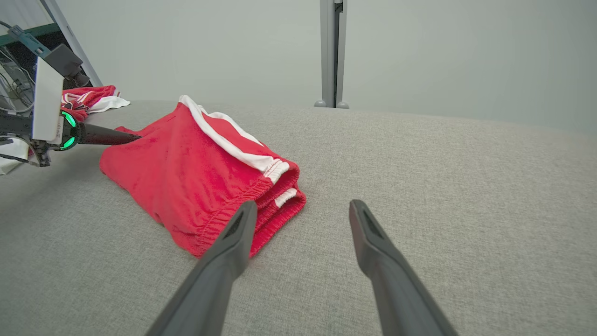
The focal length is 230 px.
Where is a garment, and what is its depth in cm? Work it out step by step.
Position in the image: (197, 167)
Edges: (158, 221), (245, 131)
Size in the image = sqrt((245 - 158)^2 + (221 - 131)^2) = 125 px
Actual size: about 11.8 cm
Distance from the camera = focal length * actual size / size in the image = 230 * 11.8 / 125 = 21.7 cm
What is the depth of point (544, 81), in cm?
51.4
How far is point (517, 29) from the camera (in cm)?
47.4
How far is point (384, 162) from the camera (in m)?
0.262
